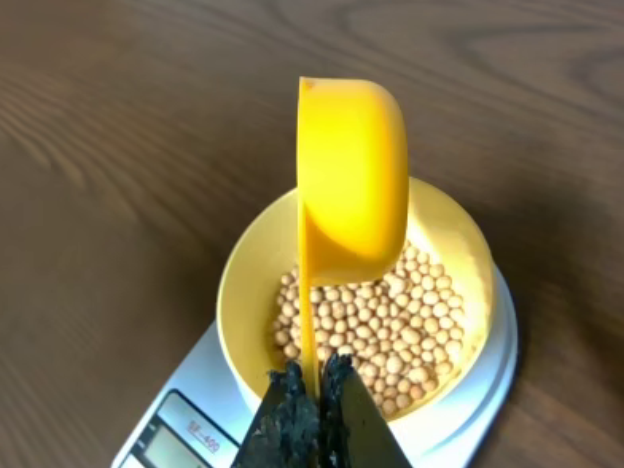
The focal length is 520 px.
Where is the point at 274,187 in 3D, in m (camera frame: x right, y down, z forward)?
(-0.027, -0.033, 0.368)

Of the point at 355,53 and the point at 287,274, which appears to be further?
the point at 355,53

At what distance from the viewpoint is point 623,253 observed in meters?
0.277

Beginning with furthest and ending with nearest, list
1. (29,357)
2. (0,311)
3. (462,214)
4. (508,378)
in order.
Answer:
(0,311) > (29,357) > (508,378) > (462,214)

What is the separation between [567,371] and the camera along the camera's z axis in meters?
0.255

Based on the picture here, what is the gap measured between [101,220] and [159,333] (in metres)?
0.121

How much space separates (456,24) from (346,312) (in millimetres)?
270

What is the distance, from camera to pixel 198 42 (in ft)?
1.591

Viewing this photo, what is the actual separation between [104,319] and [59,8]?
44.0 centimetres

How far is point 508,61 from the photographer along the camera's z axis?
36.8 cm

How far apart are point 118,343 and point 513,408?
0.240 m

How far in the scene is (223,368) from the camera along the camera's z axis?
0.920 feet

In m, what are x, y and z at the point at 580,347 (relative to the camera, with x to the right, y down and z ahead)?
(0.133, 0.057, 0.259)

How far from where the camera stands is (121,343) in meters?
0.336

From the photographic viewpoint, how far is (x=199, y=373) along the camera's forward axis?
11.18 inches

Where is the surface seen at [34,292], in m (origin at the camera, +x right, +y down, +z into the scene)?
(-0.208, 0.043, 0.380)

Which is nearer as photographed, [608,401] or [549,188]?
[608,401]

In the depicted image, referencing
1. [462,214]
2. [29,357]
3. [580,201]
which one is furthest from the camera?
[29,357]

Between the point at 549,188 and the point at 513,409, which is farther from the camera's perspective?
the point at 549,188

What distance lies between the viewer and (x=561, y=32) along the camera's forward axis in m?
0.368

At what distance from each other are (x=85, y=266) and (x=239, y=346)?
0.677ft

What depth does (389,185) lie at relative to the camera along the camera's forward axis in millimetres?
117

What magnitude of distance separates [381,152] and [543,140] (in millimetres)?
250
